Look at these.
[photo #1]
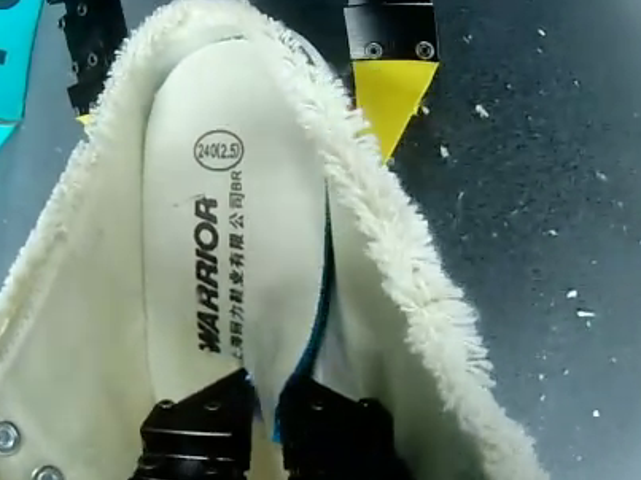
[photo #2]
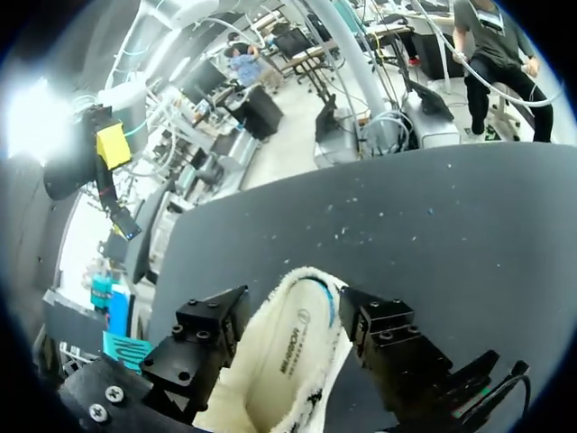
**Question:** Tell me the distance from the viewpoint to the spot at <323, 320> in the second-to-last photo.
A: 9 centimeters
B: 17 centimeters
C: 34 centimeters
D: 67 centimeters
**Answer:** A

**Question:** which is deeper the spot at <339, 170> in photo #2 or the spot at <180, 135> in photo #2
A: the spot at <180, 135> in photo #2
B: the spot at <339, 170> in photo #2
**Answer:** A

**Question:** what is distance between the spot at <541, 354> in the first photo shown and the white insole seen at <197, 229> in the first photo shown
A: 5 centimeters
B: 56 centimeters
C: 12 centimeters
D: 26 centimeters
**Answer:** C

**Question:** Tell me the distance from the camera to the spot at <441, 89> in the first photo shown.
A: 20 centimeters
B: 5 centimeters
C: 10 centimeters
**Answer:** C

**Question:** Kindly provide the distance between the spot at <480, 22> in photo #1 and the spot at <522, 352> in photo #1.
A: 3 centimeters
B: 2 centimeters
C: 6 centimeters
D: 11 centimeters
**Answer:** D

